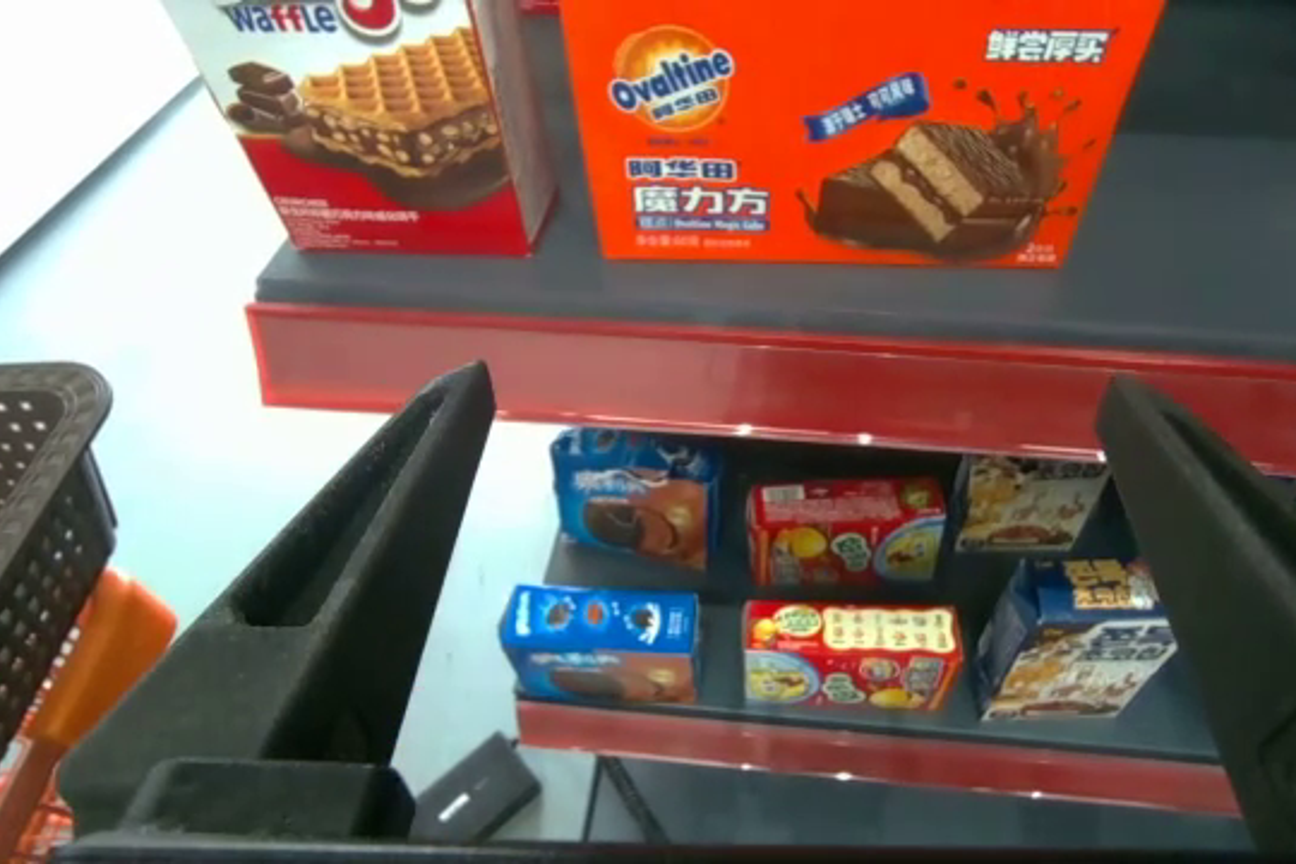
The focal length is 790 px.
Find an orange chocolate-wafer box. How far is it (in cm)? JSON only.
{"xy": [858, 133], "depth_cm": 25.4}
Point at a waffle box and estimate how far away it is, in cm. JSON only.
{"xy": [375, 109], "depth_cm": 26.1}
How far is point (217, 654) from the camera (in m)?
0.075
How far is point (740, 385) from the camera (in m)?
0.287
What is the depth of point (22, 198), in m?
2.097
